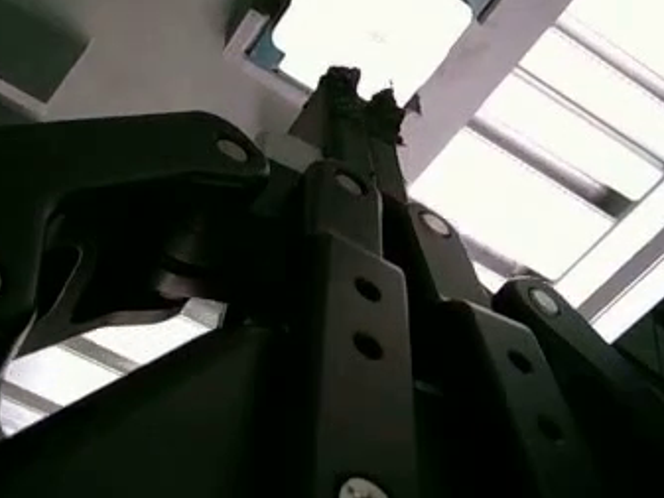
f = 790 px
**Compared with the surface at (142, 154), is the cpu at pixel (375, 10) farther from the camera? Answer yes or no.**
Yes.

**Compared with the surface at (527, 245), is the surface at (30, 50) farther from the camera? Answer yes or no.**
No.

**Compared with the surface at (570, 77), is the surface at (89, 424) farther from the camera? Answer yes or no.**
No.

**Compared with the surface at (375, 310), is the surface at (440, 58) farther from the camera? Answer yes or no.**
Yes.

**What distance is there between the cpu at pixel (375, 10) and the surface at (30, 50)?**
Approx. 9.5 centimetres.

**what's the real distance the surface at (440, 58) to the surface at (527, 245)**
Approx. 9.0 centimetres.

